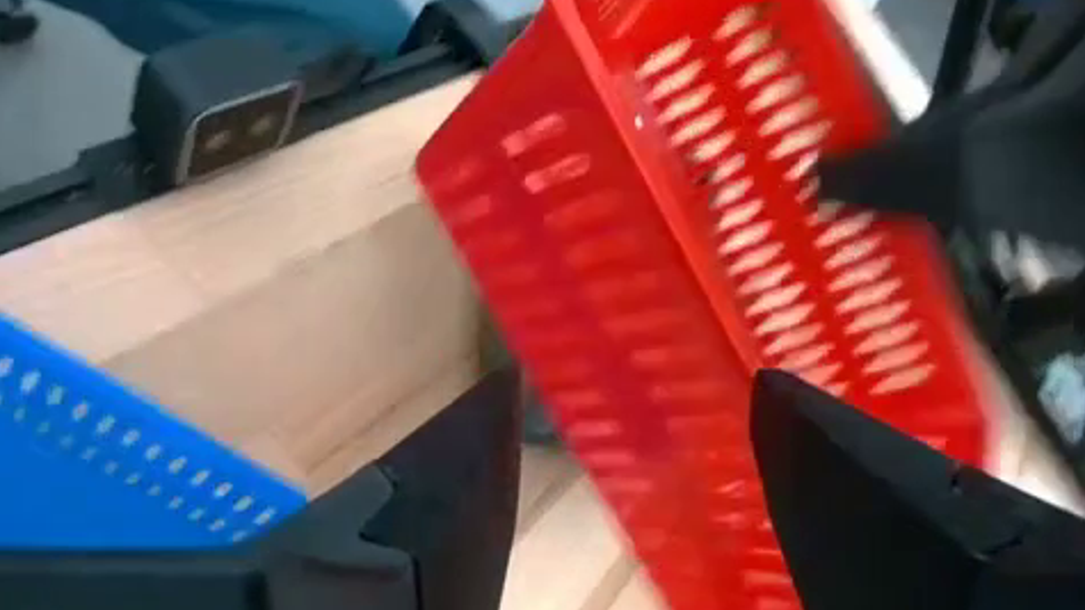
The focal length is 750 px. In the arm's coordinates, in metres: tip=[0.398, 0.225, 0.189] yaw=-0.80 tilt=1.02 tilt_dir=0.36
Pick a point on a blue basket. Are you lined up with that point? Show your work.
Blue basket: pixel (1, 451)
Where the gripper would land if it went straight down: (295, 574)
Error right in the picture ≈ -0.089 m
Error up in the picture ≈ 0.024 m
Picture right, in the arm's axes = (cos(yaw), sin(yaw)) = (cos(-0.80), sin(-0.80)) = (0.697, -0.717)
Picture up, in the arm's axes = (-sin(yaw), cos(yaw)) = (0.717, 0.697)
Move = error right * picture right + error up * picture up = -0.089 * (0.697, -0.717) + 0.024 * (0.717, 0.697) = (-0.045, 0.081) m
New position = tip + move = (0.398, 0.225) + (-0.045, 0.081) = (0.353, 0.306) m
Length of the move = sqrt((-0.045)^2 + 0.081^2) = 0.093 m
Lined up (within 0.02 m)? 0.093 >= 0.02, so no
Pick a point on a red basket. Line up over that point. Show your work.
Red basket: pixel (686, 259)
Where the gripper would land if it went straight down: (295, 574)
Error right in the picture ≈ 0.023 m
Error up in the picture ≈ 0.039 m
Picture right, in the arm's axes = (cos(yaw), sin(yaw)) = (cos(-0.80), sin(-0.80)) = (0.697, -0.717)
Picture up, in the arm's axes = (-sin(yaw), cos(yaw)) = (0.717, 0.697)
Move = error right * picture right + error up * picture up = 0.023 * (0.697, -0.717) + 0.039 * (0.717, 0.697) = (0.044, 0.011) m
New position = tip + move = (0.398, 0.225) + (0.044, 0.011) = (0.442, 0.236) m
Length of the move = sqrt(0.044^2 + 0.011^2) = 0.045 m
Already lined up (within 0.02 m)? 0.045 >= 0.02, so no
